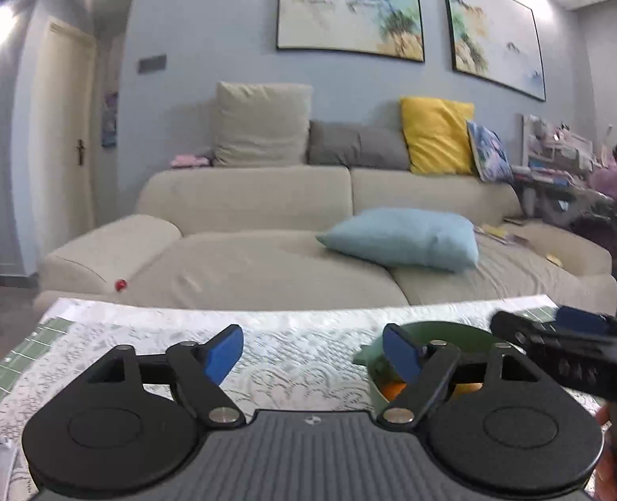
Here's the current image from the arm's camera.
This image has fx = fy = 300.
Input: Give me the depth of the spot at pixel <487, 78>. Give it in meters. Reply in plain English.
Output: The distance from the camera to the spot at pixel <487, 78> comes out to 1.31 metres.
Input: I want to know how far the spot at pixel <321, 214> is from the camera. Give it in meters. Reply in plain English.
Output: The estimated depth of the spot at pixel <321, 214> from the camera is 1.26 metres.
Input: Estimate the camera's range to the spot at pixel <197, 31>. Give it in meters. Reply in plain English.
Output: The distance from the camera to the spot at pixel <197, 31> comes out to 1.19 metres.
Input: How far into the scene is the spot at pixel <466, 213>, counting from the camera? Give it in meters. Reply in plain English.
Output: The z-distance from the camera to the spot at pixel <466, 213> is 1.31 metres.
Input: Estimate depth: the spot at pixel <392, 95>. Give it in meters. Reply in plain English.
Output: The camera is separated from the spot at pixel <392, 95> by 1.35 metres.
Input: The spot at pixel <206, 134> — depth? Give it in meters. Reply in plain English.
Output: From the viewpoint of this photo, the spot at pixel <206, 134> is 1.35 metres away.
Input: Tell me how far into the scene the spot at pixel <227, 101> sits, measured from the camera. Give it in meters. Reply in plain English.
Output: The z-distance from the camera to the spot at pixel <227, 101> is 1.21 metres.
